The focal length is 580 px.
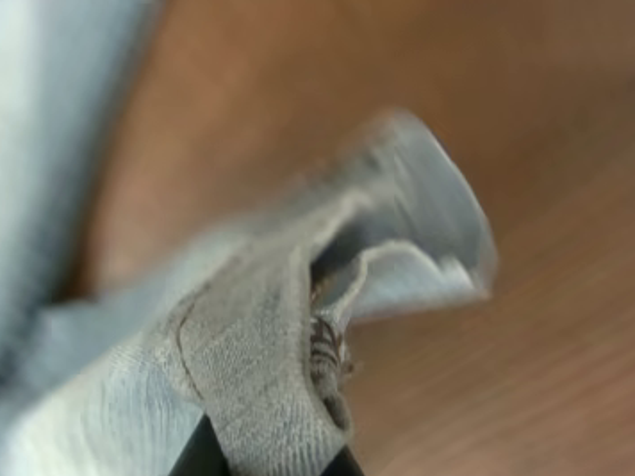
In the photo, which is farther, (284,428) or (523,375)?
(523,375)

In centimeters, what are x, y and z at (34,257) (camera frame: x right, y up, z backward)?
(-18.6, -1.3, -36.9)

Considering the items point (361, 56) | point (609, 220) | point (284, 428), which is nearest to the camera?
point (284, 428)

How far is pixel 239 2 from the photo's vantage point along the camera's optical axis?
30.9cm

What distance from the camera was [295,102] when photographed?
0.302m

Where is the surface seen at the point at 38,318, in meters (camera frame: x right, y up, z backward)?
(-0.187, -0.054, -0.376)

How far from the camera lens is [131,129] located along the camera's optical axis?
33.8 centimetres

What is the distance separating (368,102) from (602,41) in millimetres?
104

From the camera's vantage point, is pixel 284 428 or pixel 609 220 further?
pixel 609 220

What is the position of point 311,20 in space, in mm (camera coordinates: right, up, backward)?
(-4, 113, -296)

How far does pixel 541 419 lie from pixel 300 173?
16.2 centimetres

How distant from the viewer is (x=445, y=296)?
0.282 meters

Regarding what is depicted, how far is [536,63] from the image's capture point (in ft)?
0.857

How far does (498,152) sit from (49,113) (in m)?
0.273

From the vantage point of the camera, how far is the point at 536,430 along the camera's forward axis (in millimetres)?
272

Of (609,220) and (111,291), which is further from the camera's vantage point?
(111,291)

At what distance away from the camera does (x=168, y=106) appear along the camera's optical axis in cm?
32.9

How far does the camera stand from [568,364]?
266 mm

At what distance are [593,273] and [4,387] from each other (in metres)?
0.371

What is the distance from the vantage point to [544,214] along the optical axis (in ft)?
0.869

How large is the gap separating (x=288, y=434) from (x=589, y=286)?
22.1 centimetres

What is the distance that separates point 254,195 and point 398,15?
118mm

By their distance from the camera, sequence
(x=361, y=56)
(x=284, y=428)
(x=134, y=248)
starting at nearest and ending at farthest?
(x=284, y=428) → (x=361, y=56) → (x=134, y=248)
